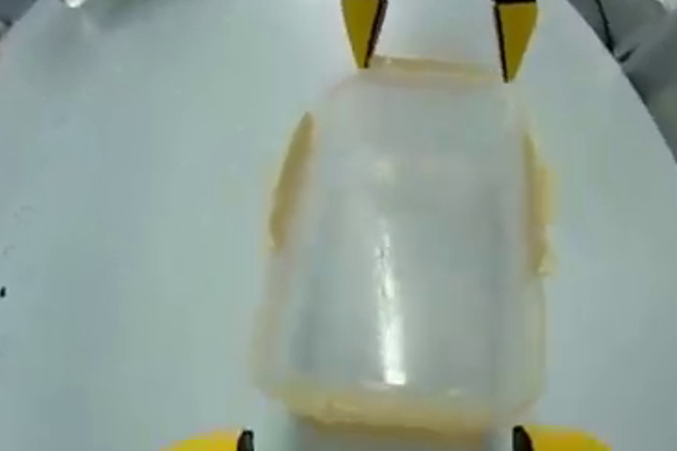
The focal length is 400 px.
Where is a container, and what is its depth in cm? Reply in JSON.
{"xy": [401, 316], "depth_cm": 21.3}
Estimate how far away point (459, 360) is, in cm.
20.1
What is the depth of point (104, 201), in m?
0.255
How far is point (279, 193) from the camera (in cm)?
25.0
